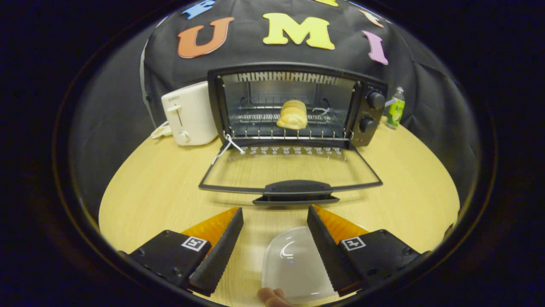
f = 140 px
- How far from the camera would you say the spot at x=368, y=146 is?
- 305 mm.
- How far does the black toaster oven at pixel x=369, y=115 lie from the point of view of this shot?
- 211 mm.
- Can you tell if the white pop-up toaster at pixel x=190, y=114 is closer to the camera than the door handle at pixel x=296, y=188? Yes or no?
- No.
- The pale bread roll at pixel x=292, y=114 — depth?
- 204 mm.
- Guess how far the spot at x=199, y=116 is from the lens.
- 242 mm.
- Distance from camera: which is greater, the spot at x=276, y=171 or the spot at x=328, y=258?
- The spot at x=276, y=171.
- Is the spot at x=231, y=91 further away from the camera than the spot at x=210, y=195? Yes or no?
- Yes.
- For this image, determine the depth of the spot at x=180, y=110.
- 221 mm.
